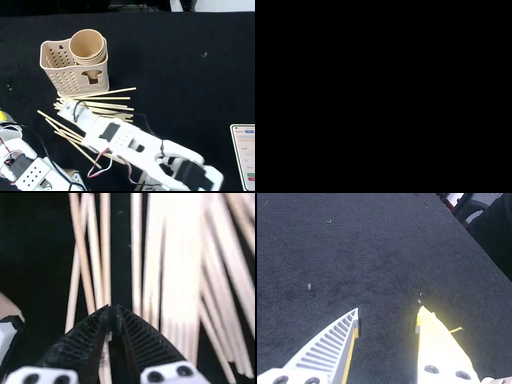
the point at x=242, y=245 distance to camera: 14.2 cm
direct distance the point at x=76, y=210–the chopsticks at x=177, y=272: 9.2 cm
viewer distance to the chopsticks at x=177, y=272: 14.6 cm
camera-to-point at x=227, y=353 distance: 15.3 cm
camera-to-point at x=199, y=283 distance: 14.6 cm
